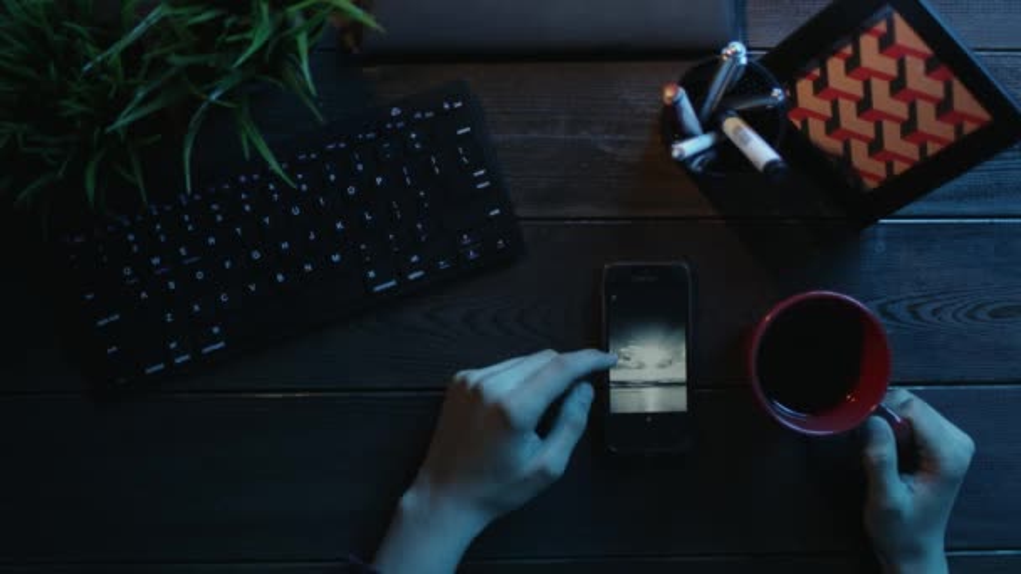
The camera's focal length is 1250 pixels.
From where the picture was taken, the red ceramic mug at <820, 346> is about 31.4 inches away.
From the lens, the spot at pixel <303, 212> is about 31.7 inches away.
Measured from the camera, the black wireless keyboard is 31.8 inches away.
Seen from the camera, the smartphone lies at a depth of 32.2 inches.
